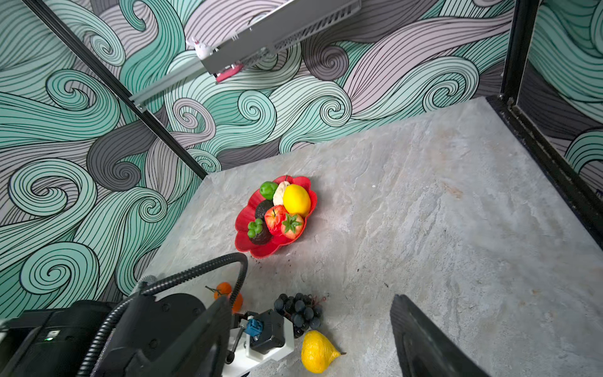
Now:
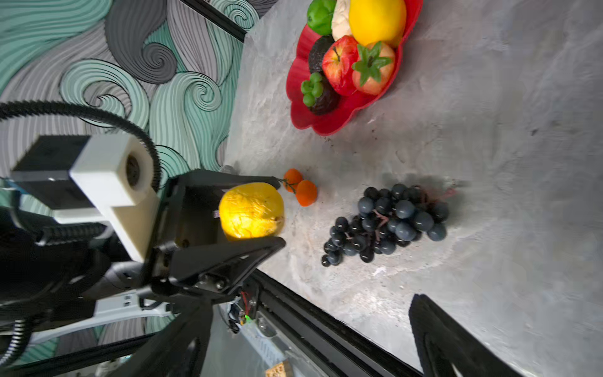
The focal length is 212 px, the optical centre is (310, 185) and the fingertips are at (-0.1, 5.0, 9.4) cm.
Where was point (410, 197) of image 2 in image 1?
[304, 300]
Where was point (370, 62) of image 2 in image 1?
[291, 222]
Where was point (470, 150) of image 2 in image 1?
[335, 277]
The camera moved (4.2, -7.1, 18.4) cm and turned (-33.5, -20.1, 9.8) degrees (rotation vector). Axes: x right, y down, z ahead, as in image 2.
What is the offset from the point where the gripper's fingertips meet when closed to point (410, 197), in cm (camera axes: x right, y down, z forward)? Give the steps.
Match in image 1: (304, 300)
Lens distortion: small, but non-square pixels can throw off triangulation
Depth ≈ 22.8 cm
Right of the camera = (x − centre x) × depth / focal length = (410 − 310) × 22.8 / 212 = 10.8 cm
Down from the camera = (y − centre y) × depth / focal length = (197 − 185) × 22.8 / 212 = 1.3 cm
Offset = (right, down, depth) − fingertips = (10.8, 1.3, 22.8) − (-0.1, 5.0, 9.4) = (10.9, -3.7, 13.4) cm
Between the fingers? no
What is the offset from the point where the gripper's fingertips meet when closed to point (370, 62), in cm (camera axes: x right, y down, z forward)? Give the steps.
Match in image 1: (291, 222)
Lens distortion: small, but non-square pixels can throw off triangulation
Depth ≈ 25.7 cm
Right of the camera ≈ 7.3 cm
Down from the camera ≈ -13.9 cm
Offset = (right, down, depth) − fingertips = (7.3, -13.9, 25.7) − (-0.1, 5.0, 9.4) = (7.4, -18.9, 16.3) cm
Between the fingers? no
